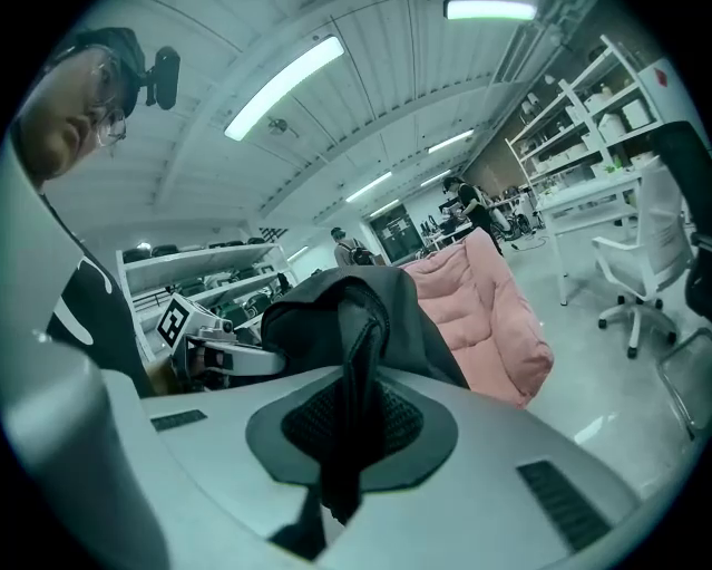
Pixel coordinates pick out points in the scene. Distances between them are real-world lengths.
From the point at (296, 146) to the point at (273, 366) it is 2.91m.
From the point at (358, 161) to the point at (283, 173) it is 1.59m.
From the point at (386, 161) to the point at (398, 218) it is 2.05m.
The distance from the camera to the point at (273, 366) is 0.17m.
The point at (296, 146) sits 1.99m from the camera.
From the lens, the point at (283, 173) is about 2.41m away.
